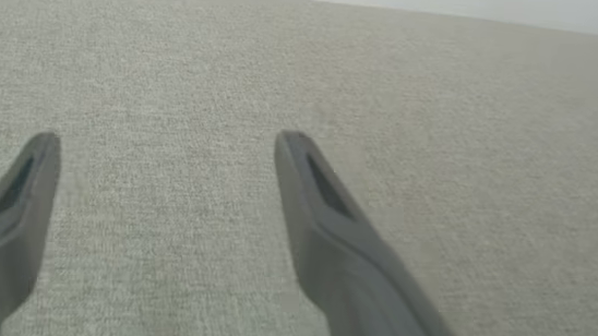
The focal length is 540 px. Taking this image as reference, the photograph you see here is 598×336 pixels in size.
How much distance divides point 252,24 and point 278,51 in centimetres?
4.1

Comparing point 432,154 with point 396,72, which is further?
point 396,72

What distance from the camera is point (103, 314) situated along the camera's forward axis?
15.8 centimetres

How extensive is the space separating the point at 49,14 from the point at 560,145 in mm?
295

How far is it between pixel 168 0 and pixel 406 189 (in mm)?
206

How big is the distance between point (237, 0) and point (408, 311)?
0.347m

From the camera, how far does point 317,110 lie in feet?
0.909

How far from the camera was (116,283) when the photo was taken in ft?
0.548

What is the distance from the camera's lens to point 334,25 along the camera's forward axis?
0.385 meters

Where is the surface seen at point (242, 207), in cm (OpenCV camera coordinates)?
(-2.2, 1.5, 20.9)

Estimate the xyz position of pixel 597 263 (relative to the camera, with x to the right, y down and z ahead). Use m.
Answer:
(0.121, 0.039, 0.257)

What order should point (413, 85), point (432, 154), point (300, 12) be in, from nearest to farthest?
1. point (432, 154)
2. point (413, 85)
3. point (300, 12)

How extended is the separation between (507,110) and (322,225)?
283mm

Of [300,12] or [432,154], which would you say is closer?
[432,154]

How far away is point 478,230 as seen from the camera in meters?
0.245

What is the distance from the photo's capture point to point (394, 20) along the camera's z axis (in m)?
0.425

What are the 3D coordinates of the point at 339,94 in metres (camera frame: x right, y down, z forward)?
(0.021, -0.040, 0.298)

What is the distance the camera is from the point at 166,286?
0.173m

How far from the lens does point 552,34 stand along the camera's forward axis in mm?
500

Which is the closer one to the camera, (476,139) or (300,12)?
(476,139)

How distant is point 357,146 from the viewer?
0.263m

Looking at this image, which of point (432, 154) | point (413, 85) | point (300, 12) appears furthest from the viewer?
point (300, 12)

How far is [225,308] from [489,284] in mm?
105
